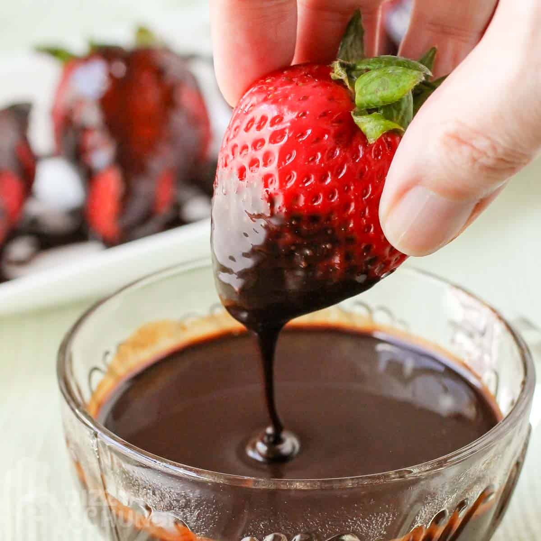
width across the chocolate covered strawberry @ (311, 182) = 3.9cm
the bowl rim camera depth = 22.5cm
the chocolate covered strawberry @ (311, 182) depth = 23.2cm
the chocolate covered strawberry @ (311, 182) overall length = 6.1cm
